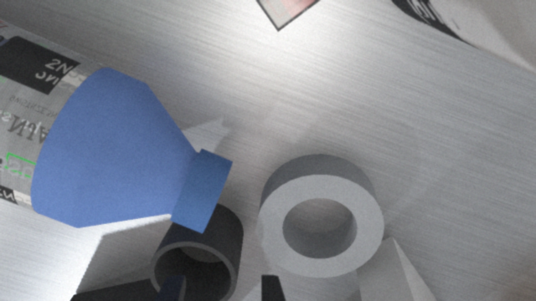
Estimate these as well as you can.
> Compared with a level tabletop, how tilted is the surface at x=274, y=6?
around 0 deg
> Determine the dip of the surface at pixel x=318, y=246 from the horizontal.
around 90 deg
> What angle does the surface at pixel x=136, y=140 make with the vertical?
around 33 deg
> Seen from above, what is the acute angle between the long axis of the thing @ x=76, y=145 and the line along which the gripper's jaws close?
around 23 deg
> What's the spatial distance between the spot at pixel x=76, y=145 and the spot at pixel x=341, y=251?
around 4.6 inches
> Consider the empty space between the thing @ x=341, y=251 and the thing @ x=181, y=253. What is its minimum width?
around 0.4 inches
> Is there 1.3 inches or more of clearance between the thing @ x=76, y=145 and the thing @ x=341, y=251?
no
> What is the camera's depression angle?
around 64 deg
